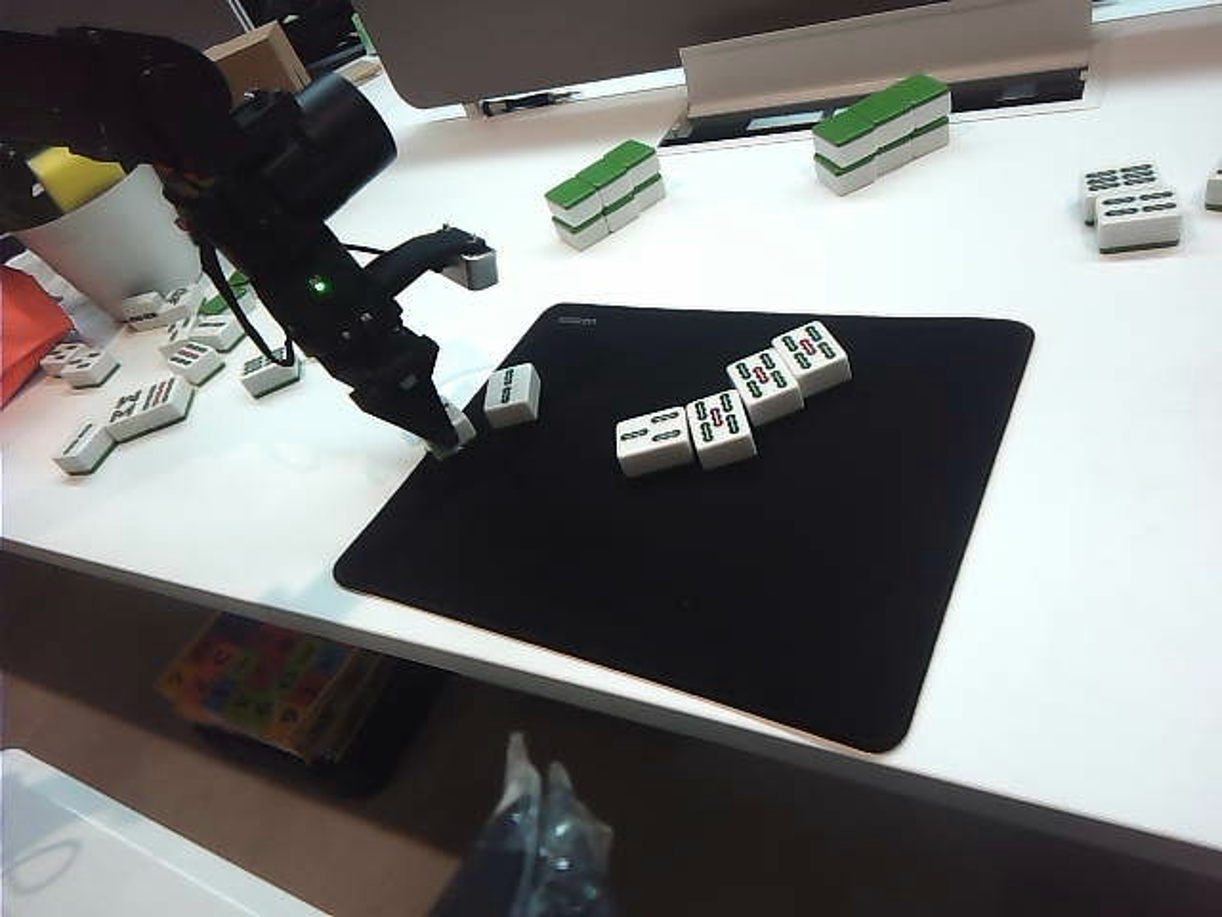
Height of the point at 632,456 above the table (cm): 2
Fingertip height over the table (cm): 27
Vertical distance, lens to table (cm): 35
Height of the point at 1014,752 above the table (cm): 0
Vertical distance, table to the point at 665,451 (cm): 2
